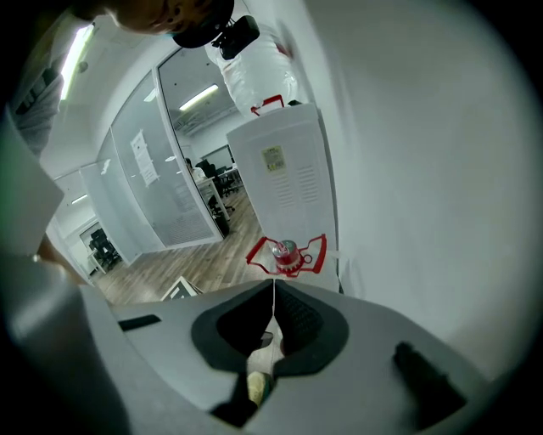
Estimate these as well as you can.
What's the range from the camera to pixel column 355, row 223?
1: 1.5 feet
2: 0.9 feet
2

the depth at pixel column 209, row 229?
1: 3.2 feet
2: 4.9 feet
2

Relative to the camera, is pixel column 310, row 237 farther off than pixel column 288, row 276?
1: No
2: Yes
2

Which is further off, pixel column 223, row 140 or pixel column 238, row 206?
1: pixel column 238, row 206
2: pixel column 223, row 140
2

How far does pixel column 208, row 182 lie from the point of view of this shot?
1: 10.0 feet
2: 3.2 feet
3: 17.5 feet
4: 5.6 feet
4

